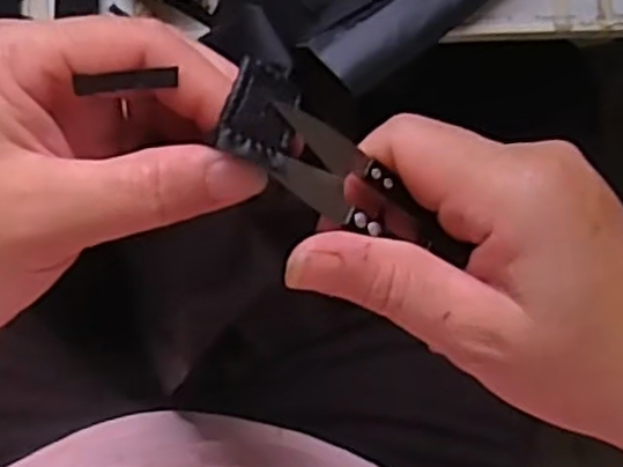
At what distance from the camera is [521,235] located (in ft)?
0.700

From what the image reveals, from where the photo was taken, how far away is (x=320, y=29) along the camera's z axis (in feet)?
1.346

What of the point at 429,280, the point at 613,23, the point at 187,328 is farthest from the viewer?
the point at 187,328

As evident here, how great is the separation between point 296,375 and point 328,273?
0.325 metres

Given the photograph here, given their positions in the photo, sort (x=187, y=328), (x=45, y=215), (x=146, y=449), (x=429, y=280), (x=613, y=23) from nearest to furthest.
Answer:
(x=45, y=215) → (x=429, y=280) → (x=146, y=449) → (x=613, y=23) → (x=187, y=328)

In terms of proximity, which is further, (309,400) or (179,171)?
(309,400)

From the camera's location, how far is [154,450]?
399mm

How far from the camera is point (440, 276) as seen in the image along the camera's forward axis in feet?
0.740

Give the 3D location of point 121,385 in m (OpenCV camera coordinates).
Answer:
(-0.121, 0.097, 0.527)

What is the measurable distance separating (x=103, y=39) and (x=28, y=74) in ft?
0.069

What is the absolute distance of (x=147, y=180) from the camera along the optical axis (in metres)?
0.211

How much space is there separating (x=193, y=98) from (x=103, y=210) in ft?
0.125

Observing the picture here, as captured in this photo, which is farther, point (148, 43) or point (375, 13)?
point (375, 13)

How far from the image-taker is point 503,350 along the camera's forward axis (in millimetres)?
221

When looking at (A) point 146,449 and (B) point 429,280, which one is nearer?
(B) point 429,280

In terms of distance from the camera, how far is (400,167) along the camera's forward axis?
0.231m

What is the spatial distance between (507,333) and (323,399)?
332 mm

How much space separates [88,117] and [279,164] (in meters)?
0.070

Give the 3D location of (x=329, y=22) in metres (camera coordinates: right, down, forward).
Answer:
(0.009, -0.104, 0.411)

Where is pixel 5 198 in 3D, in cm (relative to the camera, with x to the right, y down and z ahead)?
(-7.5, -0.9, 20.1)

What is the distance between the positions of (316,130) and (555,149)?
6.4 centimetres

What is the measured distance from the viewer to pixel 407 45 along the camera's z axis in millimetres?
413

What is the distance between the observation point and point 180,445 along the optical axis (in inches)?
15.88
